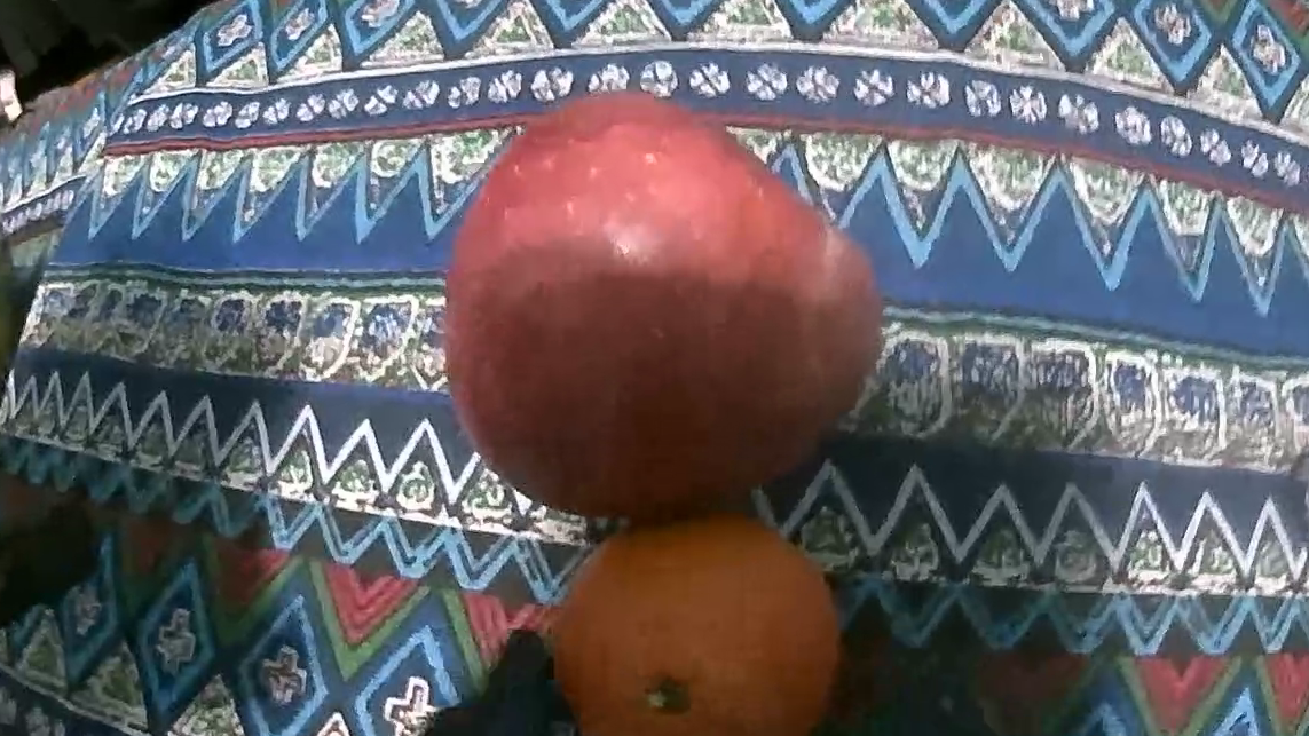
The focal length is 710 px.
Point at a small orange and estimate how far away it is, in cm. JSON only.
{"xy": [699, 639], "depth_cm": 9.5}
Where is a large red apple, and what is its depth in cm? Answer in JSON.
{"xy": [660, 329], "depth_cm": 8.4}
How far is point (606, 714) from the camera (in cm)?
9.9
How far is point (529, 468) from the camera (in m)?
0.102
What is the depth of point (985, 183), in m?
0.151
